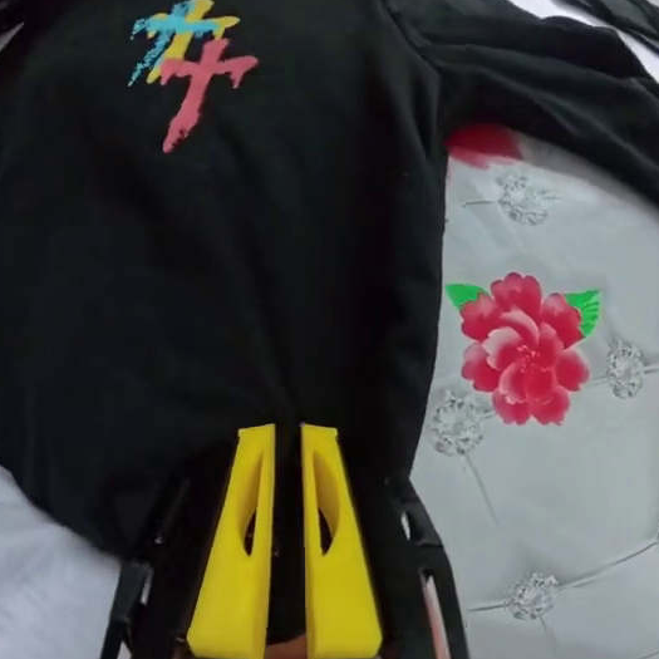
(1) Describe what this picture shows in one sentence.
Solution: A gripper with yellow fingers is at a black long-sleeved top with a colourful print, which is spread out on a pale surface decorated with red flowers and a jewel-like pattern.
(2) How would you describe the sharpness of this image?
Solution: Slightly soft and blurry
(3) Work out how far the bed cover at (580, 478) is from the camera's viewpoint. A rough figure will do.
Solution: ~16 centimetres
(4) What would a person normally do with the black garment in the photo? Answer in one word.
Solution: Wear
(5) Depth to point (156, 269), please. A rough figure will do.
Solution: ~19 centimetres
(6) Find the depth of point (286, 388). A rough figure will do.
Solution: ~17 centimetres
